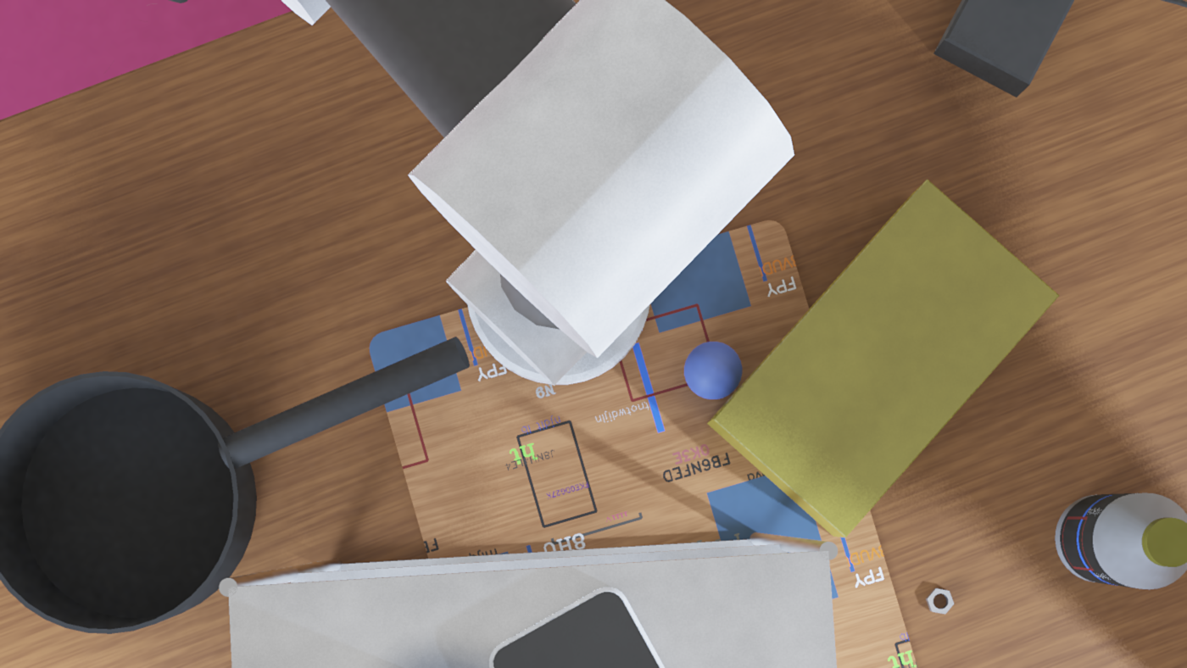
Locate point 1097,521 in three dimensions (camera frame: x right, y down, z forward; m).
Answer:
(0.323, 0.120, 1.371)

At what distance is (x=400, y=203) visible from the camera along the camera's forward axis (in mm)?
1501

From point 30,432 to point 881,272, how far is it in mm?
582

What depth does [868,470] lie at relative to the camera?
1.413 m

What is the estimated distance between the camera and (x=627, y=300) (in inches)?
29.95

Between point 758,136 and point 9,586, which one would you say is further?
point 9,586

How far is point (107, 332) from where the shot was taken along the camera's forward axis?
1493 millimetres

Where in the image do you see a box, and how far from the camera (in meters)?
(883, 359), 1.419 meters

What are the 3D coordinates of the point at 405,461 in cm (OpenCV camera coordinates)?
(-13.0, 8.8, 148.4)

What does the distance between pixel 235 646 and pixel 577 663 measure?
0.543 ft

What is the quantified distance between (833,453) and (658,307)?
0.169m

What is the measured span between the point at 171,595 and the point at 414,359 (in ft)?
0.852

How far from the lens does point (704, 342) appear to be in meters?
1.469

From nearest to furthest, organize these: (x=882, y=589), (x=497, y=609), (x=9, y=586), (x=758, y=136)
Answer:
(x=758, y=136), (x=497, y=609), (x=9, y=586), (x=882, y=589)

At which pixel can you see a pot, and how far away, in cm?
(150, 489), 148.0 cm

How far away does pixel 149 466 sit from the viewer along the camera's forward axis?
58.31 inches

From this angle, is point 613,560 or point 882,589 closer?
point 613,560

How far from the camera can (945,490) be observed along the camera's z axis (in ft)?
4.874

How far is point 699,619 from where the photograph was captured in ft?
3.392
